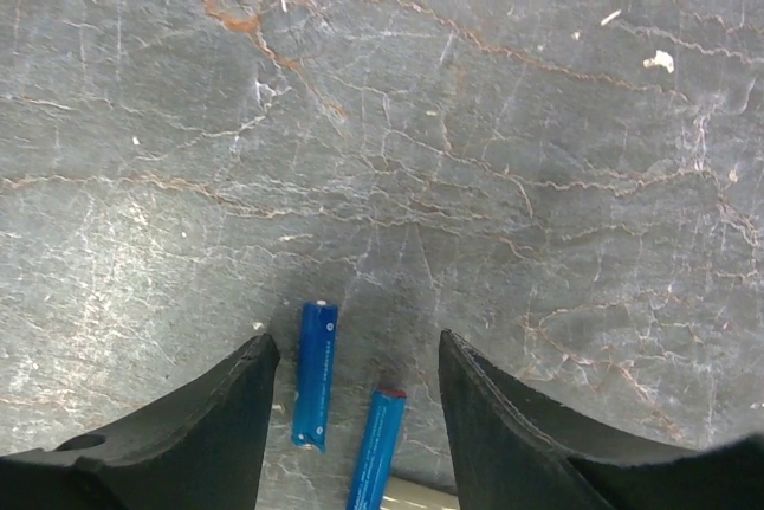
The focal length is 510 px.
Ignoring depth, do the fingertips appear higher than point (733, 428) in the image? Yes.
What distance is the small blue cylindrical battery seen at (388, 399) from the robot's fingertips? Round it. ~2 cm.
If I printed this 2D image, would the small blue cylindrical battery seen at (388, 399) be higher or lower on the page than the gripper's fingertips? Lower.
